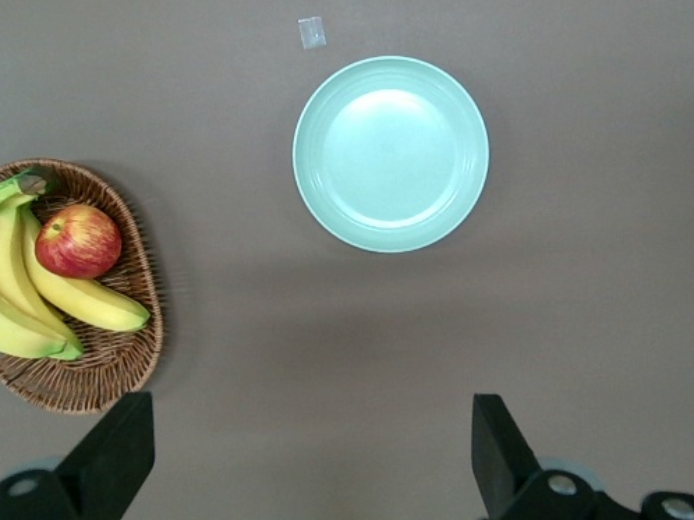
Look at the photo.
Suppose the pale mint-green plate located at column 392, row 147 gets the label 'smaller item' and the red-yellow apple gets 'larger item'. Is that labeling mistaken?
yes
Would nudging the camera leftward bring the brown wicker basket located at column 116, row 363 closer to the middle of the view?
yes
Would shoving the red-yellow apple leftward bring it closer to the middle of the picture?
no
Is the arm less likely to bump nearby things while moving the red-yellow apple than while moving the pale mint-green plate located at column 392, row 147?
yes
